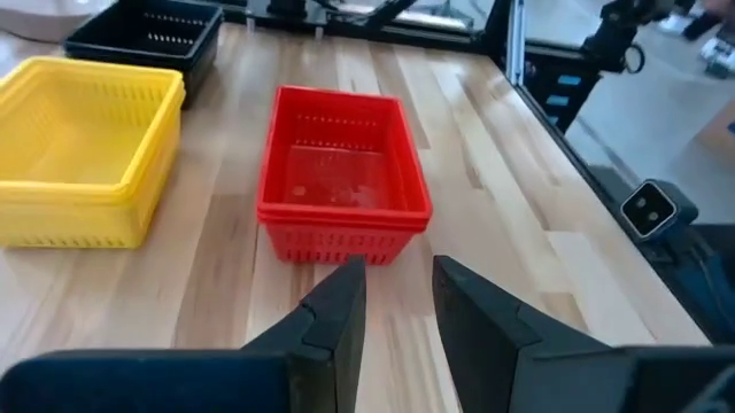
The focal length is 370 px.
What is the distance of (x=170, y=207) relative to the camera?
0.31 m

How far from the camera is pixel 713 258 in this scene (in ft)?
1.11

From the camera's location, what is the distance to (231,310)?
25.3 cm

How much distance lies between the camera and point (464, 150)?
0.45 meters

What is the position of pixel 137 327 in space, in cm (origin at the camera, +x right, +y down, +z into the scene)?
(-14.8, 7.5, 23.4)

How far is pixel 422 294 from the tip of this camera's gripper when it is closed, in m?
0.19

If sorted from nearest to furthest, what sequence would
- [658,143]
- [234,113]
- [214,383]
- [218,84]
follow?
[214,383]
[234,113]
[218,84]
[658,143]

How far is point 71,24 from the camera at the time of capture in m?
0.47

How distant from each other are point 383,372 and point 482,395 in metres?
0.18

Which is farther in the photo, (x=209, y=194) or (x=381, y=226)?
(x=209, y=194)

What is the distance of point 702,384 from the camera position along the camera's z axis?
0.04 meters

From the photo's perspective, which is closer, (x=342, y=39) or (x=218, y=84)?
(x=218, y=84)

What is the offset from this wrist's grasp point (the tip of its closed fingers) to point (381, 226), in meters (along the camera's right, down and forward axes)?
(-0.003, -0.008, 0.136)

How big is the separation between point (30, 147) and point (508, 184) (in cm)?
44.2

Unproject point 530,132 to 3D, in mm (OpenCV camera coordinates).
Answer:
(220, -107, 510)

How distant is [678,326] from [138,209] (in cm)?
43.0

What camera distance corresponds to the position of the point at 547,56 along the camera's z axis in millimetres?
700

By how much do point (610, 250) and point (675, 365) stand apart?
1.267 ft

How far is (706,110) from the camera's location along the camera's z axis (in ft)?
9.83

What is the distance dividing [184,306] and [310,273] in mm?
89

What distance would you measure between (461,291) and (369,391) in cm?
17.7

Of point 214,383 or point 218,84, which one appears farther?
point 218,84

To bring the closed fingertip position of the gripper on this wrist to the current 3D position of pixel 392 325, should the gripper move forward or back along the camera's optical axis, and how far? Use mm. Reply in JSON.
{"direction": "forward", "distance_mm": 156}

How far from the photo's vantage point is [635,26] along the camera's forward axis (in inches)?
26.53

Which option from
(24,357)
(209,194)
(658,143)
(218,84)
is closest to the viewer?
(24,357)

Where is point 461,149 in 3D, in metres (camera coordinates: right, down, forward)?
(0.109, -0.073, 0.449)

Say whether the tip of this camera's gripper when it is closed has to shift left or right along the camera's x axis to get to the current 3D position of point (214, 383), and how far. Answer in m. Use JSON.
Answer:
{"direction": "left", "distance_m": 0.025}
